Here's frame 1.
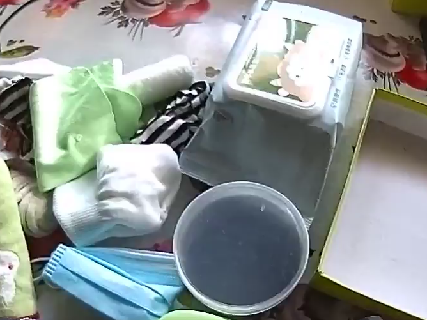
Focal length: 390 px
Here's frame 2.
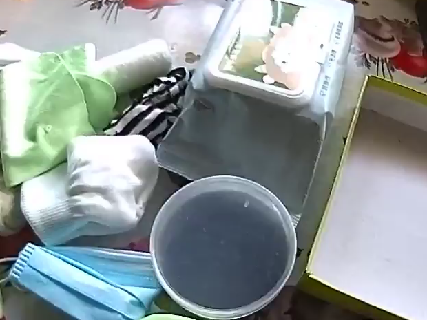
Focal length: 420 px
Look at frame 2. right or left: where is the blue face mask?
left
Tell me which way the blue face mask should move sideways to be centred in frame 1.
right
